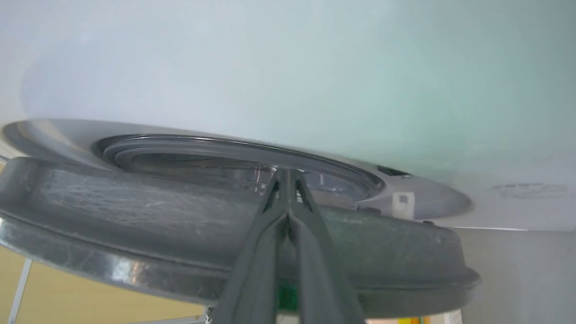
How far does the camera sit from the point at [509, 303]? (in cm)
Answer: 44.1cm
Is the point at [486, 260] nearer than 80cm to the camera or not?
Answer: Yes
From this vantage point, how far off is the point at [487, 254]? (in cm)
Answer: 48.5cm
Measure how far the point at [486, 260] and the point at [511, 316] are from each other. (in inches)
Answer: 4.2in
